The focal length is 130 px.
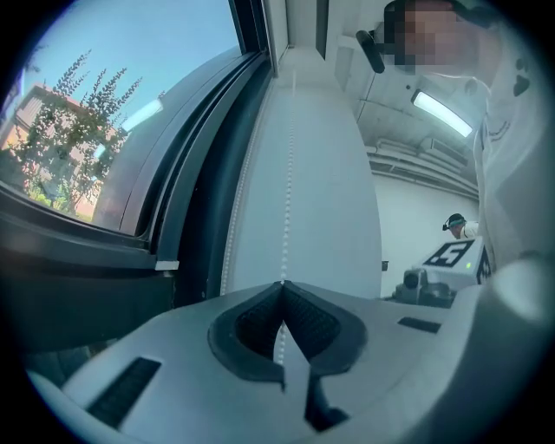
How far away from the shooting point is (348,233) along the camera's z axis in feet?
0.57

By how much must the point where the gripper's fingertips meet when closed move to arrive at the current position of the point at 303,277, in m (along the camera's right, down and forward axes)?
(0.024, 0.022, 0.053)

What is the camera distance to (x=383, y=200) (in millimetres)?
1651

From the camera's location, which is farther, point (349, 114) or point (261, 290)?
point (349, 114)

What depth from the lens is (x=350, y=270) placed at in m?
0.16

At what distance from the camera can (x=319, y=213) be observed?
18.8 cm

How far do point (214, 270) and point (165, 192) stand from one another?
0.11 metres

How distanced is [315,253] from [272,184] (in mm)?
126

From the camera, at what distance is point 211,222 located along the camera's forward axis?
0.518 feet

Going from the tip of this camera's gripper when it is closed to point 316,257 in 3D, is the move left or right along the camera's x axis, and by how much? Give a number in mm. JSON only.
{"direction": "right", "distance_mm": 43}

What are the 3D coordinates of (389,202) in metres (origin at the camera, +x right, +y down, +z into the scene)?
(1.684, -0.282, 1.634)

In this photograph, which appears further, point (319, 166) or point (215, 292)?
point (319, 166)

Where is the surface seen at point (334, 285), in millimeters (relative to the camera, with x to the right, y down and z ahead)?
(73, 86, 155)

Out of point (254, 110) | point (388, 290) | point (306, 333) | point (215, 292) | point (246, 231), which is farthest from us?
point (388, 290)

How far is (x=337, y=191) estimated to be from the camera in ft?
0.63

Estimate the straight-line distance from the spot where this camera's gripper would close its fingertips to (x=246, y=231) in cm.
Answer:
10.3

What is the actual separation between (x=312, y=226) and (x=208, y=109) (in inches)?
9.97

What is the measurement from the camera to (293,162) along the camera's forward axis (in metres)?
0.21

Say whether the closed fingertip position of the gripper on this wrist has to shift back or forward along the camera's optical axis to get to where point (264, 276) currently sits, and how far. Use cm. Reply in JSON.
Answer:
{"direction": "forward", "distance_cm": 6.3}

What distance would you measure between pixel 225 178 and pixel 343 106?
33.7cm

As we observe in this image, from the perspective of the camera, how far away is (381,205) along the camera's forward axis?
163.2cm

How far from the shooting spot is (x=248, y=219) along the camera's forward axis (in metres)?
0.19

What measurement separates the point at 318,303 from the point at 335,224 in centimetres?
13.0

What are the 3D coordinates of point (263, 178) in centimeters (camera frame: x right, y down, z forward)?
(-2.6, -7.1, 21.1)

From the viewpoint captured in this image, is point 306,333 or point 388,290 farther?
point 388,290

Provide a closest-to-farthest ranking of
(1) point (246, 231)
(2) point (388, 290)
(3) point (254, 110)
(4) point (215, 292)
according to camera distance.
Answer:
(4) point (215, 292) → (1) point (246, 231) → (3) point (254, 110) → (2) point (388, 290)

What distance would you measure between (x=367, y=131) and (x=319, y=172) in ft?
6.80
